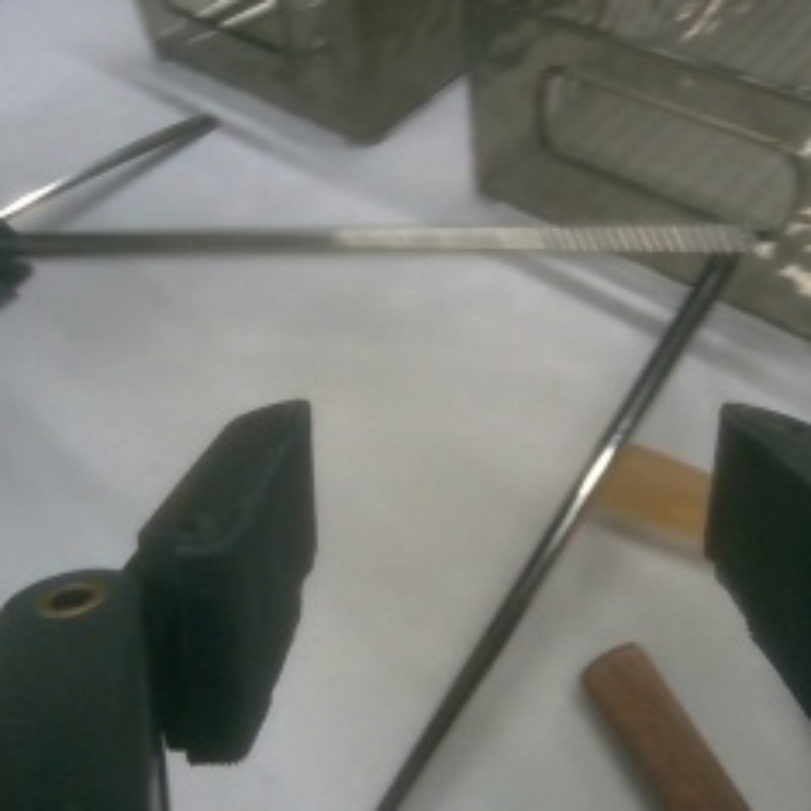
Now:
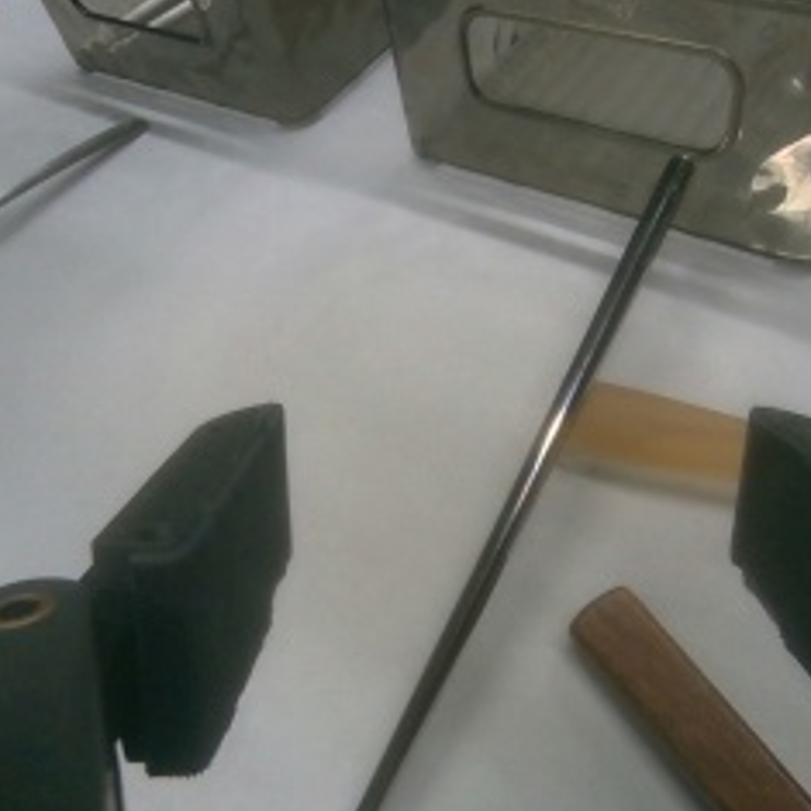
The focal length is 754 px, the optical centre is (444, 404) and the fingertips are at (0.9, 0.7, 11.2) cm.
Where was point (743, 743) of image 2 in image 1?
[731, 807]
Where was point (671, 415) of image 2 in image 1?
[696, 483]
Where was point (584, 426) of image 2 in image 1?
[616, 483]
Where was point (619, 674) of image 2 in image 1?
[622, 727]
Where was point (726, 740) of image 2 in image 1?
[715, 801]
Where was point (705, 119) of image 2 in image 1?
[763, 203]
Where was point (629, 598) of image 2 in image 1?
[639, 655]
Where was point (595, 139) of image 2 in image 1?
[654, 205]
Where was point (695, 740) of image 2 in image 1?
[688, 800]
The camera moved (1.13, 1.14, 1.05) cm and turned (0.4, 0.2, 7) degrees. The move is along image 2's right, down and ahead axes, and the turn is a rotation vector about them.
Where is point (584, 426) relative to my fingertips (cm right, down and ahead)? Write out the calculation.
In image 1: (616, 483)
Lens distortion: small
Without the rotation = (616, 483) rotated by (-0.4, -0.2, -7) degrees = (622, 467)
Shift in y = 467 − 426 = 41 px
Pixels from centre = 467 − 404 = 63 px
Depth = (focal length × move down − pixels from centre × move ahead) ÷ shift = (754 × 1.14 − 63 × 1.05) ÷ 41 = (859.56 − 66.15) ÷ 41 = 793.41 ÷ 41 = 19.4 cm
Right of the camera = (x − centre x) × depth ÷ focal length = (584 − 444) × 19.4 ÷ 754 = 3.6 cm
Down from the camera = (y − centre y) × depth ÷ focal length = (426 − 404) × 19.4 ÷ 754 = 0.6 cm
Offset = (right, down, depth) − fingertips = (3.6, 0.6, 19.4) − (0.9, 0.7, 11.2) = (2.7, -0.1, 8.2) cm
Between the fingers? no
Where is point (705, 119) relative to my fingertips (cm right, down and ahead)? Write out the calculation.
In image 1: (763, 203)
Lens distortion: small
Without the rotation = (763, 203) rotated by (-0.4, -0.2, -7) degrees = (733, 172)
Shift in y = 172 − 119 = 53 px
Pixels from centre = 172 − 404 = -232 px
Depth = (focal length × move down − pixels from centre × move ahead) ÷ shift = (754 × 1.14 − (-232) × 1.05) ÷ 53 = (859.56 − (-243.6)) ÷ 53 = 1103.16 ÷ 53 = 20.8 cm
Right of the camera = (x − centre x) × depth ÷ focal length = (705 − 444) × 20.8 ÷ 754 = 7.2 cm
Down from the camera = (y − centre y) × depth ÷ focal length = (119 − 404) × 20.8 ÷ 754 = -7.9 cm
Offset = (right, down, depth) − fingertips = (7.2, -7.9, 20.8) − (0.9, 0.7, 11.2) = (6.3, -8.6, 9.6) cm
Between the fingers? no
